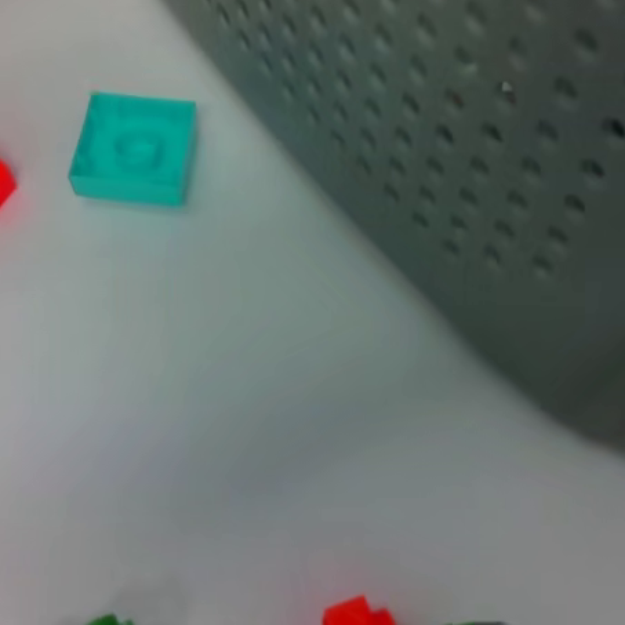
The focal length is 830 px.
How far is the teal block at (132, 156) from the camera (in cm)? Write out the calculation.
Real size ≈ 3.2 cm
Edges: (128, 201), (139, 97)
Size in pixels = √((139 − 128)² + (201 − 97)²) = 105 px
Distance from the camera = focal length × real size / size in pixels = 830 × 3.2 / 105 = 25.3 cm
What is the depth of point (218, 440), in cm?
21.0
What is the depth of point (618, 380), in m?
0.160
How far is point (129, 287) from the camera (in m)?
0.232
